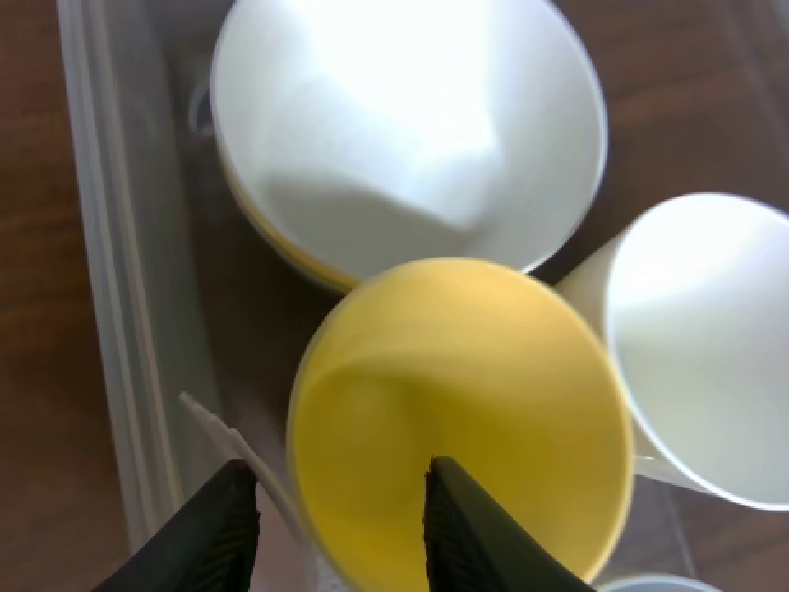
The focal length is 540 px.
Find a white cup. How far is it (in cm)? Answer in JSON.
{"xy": [710, 295], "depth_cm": 16.0}
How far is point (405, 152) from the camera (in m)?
0.21
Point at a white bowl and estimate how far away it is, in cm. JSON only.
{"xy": [411, 115], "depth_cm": 20.5}
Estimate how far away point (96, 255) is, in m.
0.20
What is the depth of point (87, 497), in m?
0.18
